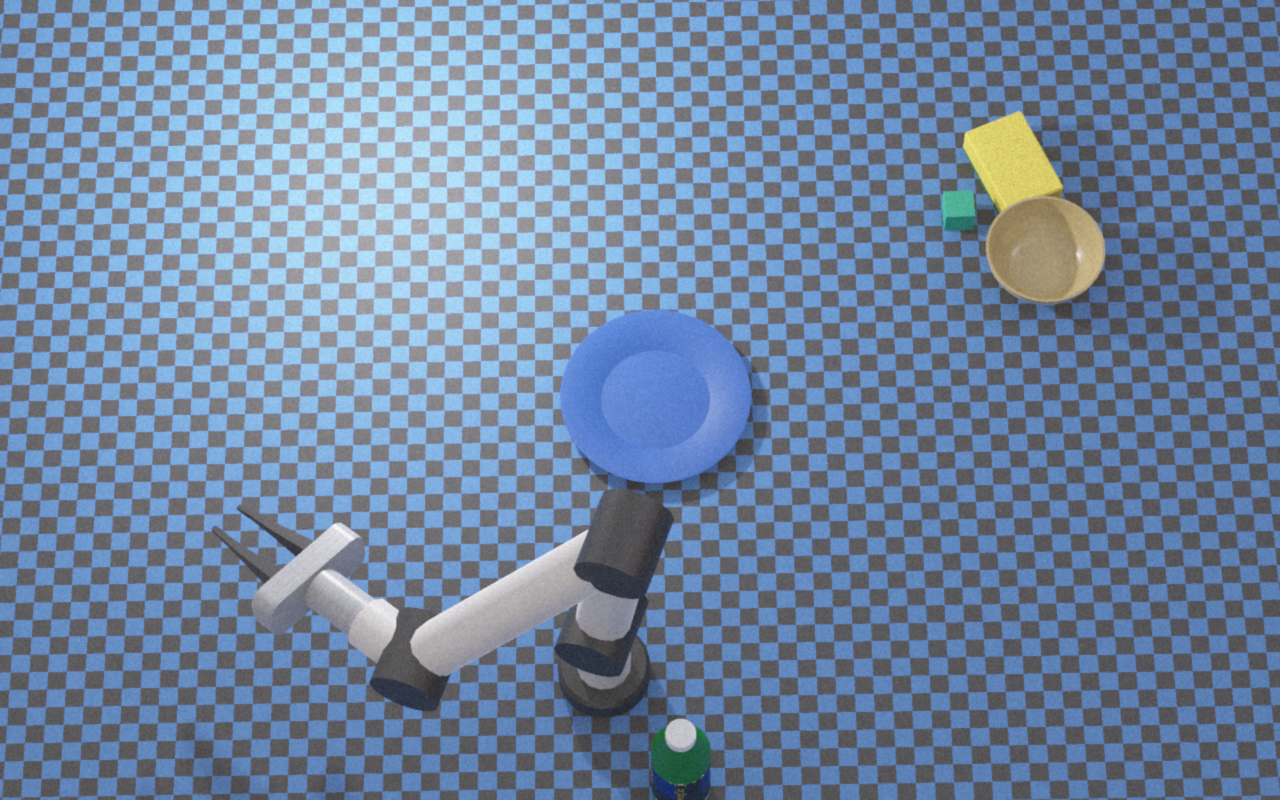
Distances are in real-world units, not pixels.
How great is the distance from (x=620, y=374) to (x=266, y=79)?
1.803ft

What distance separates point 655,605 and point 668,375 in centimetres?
26.7

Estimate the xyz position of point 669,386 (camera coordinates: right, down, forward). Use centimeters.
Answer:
(3.2, -1.5, 381.4)

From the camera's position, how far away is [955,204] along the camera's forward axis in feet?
12.705

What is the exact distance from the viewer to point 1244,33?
399.8 cm

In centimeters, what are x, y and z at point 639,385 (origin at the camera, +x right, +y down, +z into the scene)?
(-0.1, -1.6, 381.5)

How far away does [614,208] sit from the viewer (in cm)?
391.2

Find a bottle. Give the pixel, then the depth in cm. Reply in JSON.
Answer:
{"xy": [680, 762], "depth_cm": 349.0}

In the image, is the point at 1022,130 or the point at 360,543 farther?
the point at 1022,130

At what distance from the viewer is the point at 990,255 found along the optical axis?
383.9cm

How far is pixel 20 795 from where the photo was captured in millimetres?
3629

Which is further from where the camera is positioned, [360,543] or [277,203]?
[277,203]

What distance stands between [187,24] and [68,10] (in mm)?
139

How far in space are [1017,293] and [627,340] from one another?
426 millimetres

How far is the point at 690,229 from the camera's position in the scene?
3.900m

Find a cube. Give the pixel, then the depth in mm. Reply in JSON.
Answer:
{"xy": [958, 210], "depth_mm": 3869}

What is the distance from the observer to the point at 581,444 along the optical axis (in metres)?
3.775

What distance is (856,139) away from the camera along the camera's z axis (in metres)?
3.946
